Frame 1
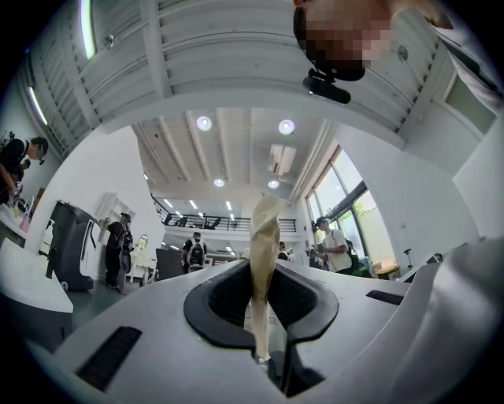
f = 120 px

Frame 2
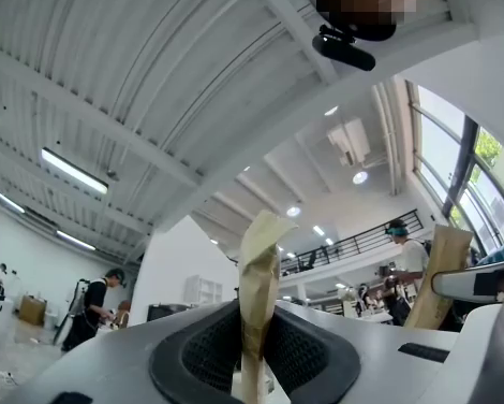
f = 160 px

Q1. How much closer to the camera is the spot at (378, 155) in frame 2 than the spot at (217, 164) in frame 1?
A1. 4.7 feet

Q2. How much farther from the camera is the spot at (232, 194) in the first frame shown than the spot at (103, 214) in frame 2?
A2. 16.4 feet

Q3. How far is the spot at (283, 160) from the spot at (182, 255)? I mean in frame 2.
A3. approx. 15.9 feet

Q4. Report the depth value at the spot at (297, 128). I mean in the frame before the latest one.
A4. approx. 14.4 feet

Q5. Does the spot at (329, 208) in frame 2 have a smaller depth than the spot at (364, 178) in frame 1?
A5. no

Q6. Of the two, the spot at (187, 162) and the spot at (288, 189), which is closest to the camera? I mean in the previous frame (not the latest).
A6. the spot at (187, 162)

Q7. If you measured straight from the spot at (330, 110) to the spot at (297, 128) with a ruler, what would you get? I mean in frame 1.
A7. approx. 13.0 feet

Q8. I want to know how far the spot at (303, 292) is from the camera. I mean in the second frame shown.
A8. approx. 19.4 feet

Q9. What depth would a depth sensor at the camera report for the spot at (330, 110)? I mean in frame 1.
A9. approx. 3.5 feet

